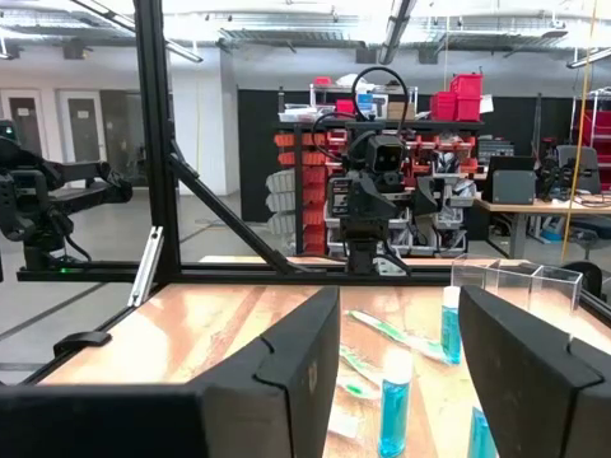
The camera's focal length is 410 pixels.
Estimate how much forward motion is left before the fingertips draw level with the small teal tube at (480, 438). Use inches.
5.2 in
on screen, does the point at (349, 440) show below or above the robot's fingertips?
below
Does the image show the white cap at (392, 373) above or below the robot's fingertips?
below
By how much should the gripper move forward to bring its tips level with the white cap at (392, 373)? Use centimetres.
17.3 cm
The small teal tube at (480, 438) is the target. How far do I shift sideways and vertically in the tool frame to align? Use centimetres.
7.8 cm to the right and 19.4 cm down
